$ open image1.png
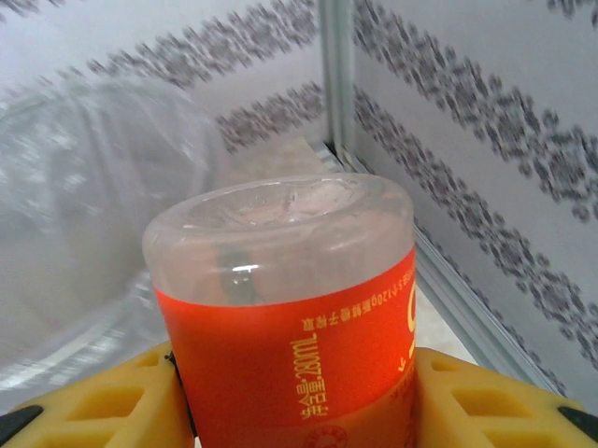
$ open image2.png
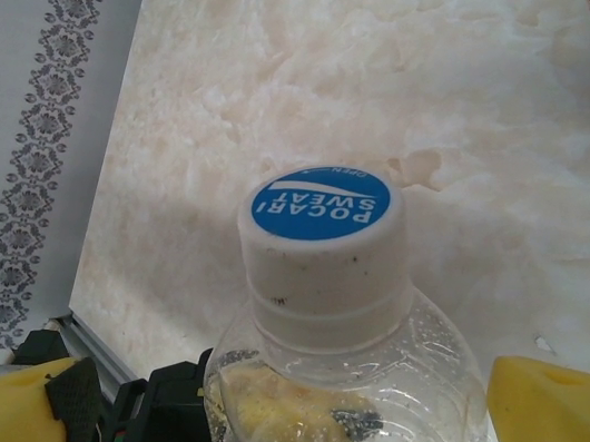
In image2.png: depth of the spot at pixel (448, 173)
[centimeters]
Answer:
27.7
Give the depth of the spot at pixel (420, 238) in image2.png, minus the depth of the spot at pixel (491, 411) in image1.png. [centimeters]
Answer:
21.5
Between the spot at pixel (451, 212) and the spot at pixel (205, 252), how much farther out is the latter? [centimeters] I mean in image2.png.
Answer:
17.0
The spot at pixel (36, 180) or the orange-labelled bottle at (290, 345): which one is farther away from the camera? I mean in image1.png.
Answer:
spot at pixel (36, 180)
